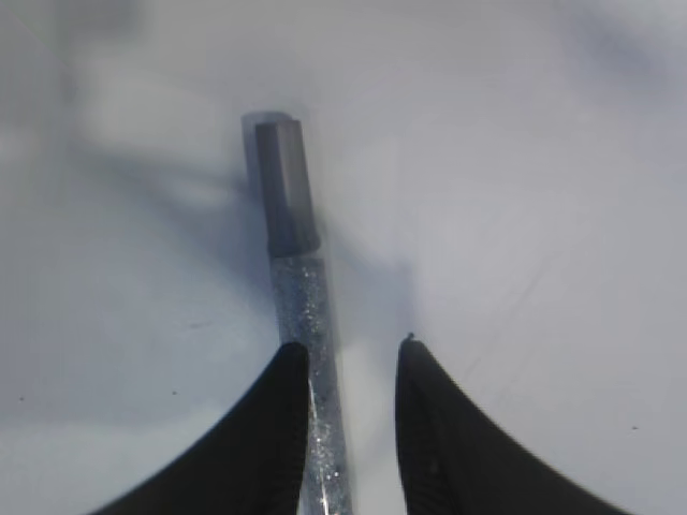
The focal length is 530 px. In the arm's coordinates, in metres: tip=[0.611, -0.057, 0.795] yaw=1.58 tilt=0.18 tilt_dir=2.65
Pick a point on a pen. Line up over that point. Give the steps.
Pen: at (292, 291)
Spot straight below the gripper: (344, 333)
Offset right in the image: about -0.014 m
Offset up in the image: about 0.015 m
Image right, in the arm's axes = (cos(yaw), sin(yaw)) = (cos(1.58), sin(1.58)) = (-0.009, 1.000)
Image up, in the arm's axes = (-sin(yaw), cos(yaw)) = (-1.000, -0.009)
Move = offset right * image right + offset up * image up = -0.014 * (-0.009, 1.000) + 0.015 * (-1.000, -0.009) = (-0.015, -0.014) m
New position = tip + move = (0.611, -0.057) + (-0.015, -0.014) = (0.596, -0.071) m
Length of the move = sqrt((-0.015)^2 + (-0.014)^2) = 0.021 m
Lined up already (within 0.02 m)? 0.021 >= 0.02, so no
